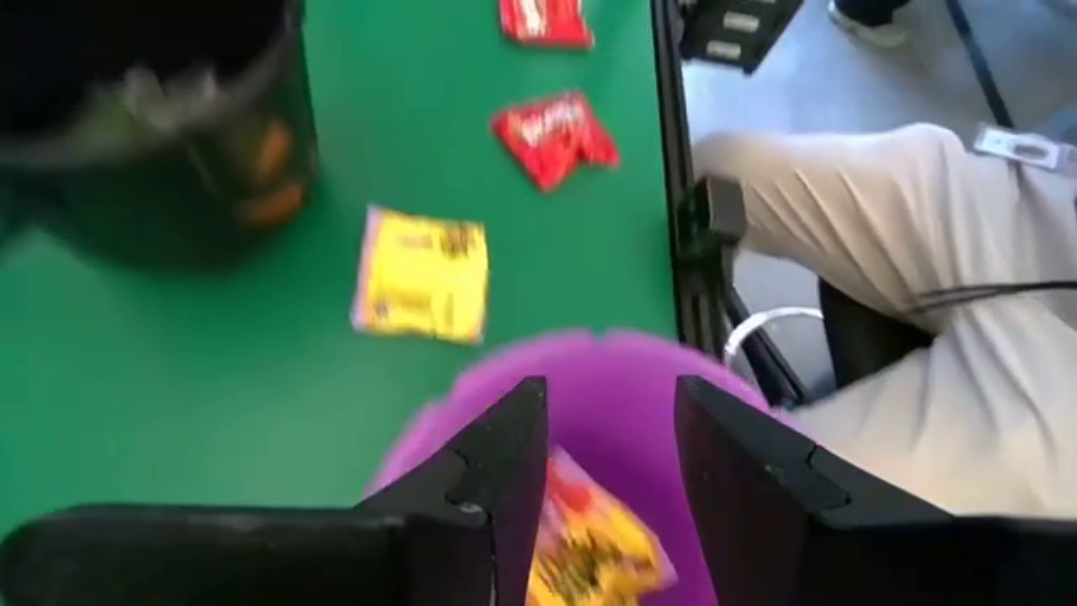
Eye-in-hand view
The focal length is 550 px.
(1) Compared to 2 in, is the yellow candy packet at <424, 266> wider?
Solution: Yes
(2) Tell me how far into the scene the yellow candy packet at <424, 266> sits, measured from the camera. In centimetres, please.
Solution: Approximately 34 cm
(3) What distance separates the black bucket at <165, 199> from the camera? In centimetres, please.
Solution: Approximately 23 cm
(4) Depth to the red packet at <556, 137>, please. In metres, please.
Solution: Approximately 0.40 m
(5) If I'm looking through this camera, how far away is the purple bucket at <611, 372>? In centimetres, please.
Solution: Approximately 21 cm
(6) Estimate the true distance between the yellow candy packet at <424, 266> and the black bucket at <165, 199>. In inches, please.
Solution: Approximately 6 in
